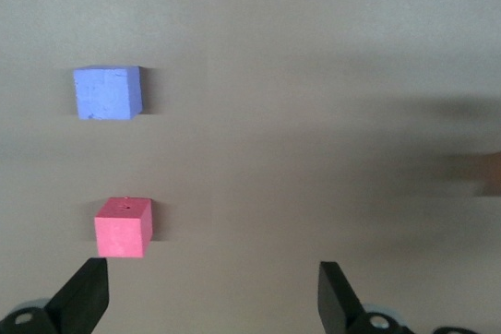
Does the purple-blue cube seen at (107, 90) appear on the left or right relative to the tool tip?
To bring the tool in line with the purple-blue cube seen at (107, 90), nudge it left.
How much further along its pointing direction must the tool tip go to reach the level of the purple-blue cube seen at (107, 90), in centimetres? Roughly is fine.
Along the tool axis, the purple-blue cube seen at (107, 90) sits beyond the tool tip by 26cm.
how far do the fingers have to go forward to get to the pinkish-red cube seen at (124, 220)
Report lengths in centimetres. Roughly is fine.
Moving straight along its axis, the tool tip reaches the level of the pinkish-red cube seen at (124, 220) after 29cm.
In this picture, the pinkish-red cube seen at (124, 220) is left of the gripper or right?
To line up with the pinkish-red cube seen at (124, 220), the gripper must shift left.
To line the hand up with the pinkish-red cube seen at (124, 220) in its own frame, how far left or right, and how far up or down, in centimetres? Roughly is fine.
Aligning the claw with the pinkish-red cube seen at (124, 220) in the tool frame takes 14cm left and 6cm down.
